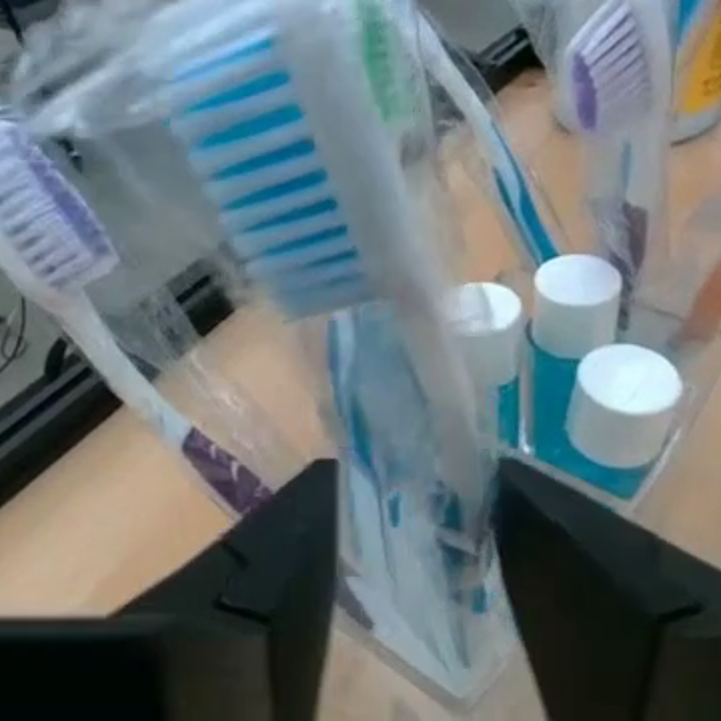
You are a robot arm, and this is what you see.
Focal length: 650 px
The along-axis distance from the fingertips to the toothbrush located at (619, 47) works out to 23 mm.
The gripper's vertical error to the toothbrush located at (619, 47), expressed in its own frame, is 69 mm up.
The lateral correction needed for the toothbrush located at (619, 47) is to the right.
